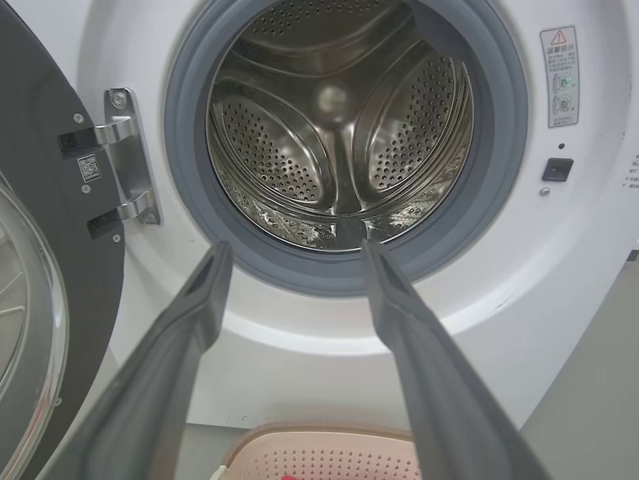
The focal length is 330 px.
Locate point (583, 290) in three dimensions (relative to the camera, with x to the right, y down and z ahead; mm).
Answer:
(287, 55, 367)

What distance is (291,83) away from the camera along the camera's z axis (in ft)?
2.054

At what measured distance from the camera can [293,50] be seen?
1.949 ft

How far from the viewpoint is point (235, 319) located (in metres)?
0.427

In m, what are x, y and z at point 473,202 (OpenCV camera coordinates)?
(0.156, -0.039, 0.341)

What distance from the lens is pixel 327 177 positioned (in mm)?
733

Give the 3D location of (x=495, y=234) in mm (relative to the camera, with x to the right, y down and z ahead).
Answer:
(187, -6, 359)

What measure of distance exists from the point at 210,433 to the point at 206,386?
0.134 metres

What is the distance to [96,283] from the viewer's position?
0.293m

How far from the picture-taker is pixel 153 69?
0.927ft

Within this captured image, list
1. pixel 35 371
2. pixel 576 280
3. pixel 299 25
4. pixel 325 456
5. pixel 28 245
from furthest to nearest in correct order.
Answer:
pixel 299 25
pixel 325 456
pixel 576 280
pixel 35 371
pixel 28 245

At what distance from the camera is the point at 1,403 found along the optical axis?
22.0 cm

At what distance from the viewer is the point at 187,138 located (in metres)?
0.314

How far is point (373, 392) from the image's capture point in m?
0.477

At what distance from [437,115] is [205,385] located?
65.8cm

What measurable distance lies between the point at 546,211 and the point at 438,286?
13.6cm

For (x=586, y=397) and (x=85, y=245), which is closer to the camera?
(x=85, y=245)

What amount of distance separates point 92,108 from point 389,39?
1.710 feet

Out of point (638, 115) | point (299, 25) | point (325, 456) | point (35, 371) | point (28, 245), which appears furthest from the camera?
point (299, 25)

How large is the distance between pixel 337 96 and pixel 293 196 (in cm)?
23.9

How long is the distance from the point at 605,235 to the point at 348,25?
0.509 metres

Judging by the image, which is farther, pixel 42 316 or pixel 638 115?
pixel 638 115
